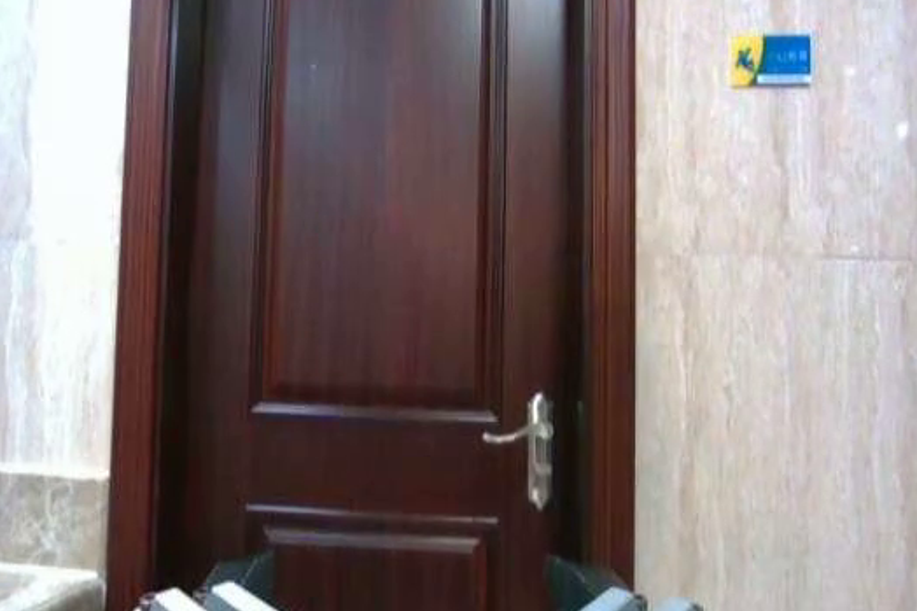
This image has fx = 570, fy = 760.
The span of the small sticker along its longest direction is 12 cm.
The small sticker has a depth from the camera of 92 cm.
